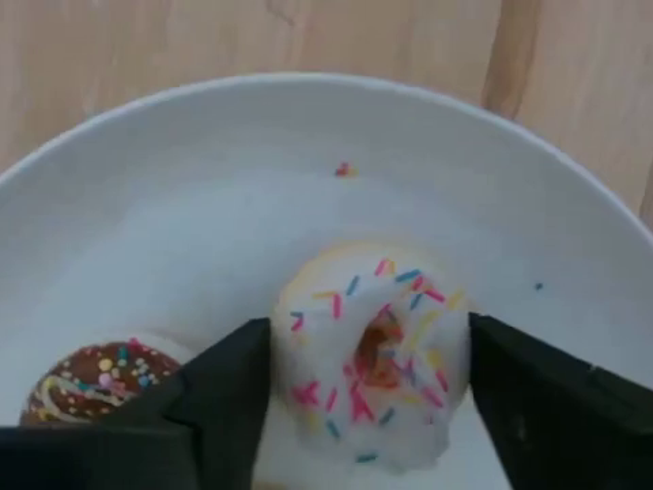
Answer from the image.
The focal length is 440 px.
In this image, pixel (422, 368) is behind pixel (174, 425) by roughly 0.032 m.
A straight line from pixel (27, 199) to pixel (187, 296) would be 0.040 m long.
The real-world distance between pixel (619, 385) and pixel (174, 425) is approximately 0.065 m.
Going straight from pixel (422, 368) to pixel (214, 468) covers 0.045 m.
